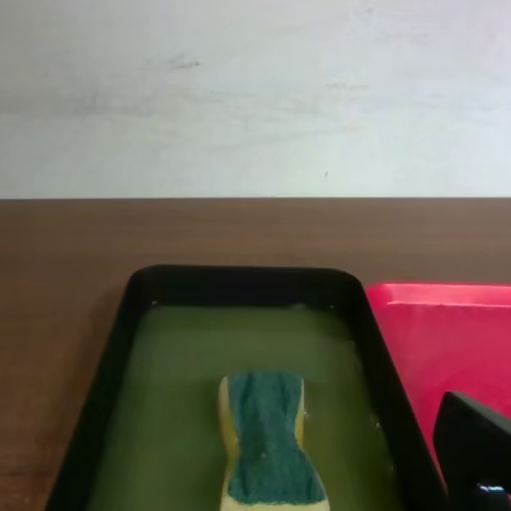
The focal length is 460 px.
> Please estimate the fingertips' distance from the sponge at 271,481.
1) 0.164 meters 2) 0.092 meters
1
